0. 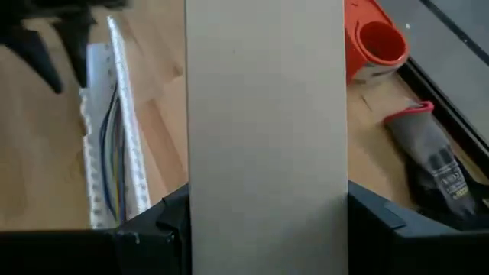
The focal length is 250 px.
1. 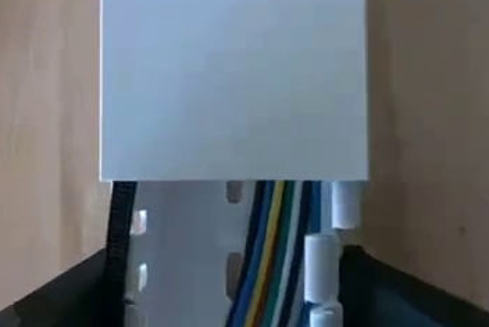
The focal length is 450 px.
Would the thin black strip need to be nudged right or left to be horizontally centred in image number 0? left
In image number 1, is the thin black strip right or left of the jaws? left
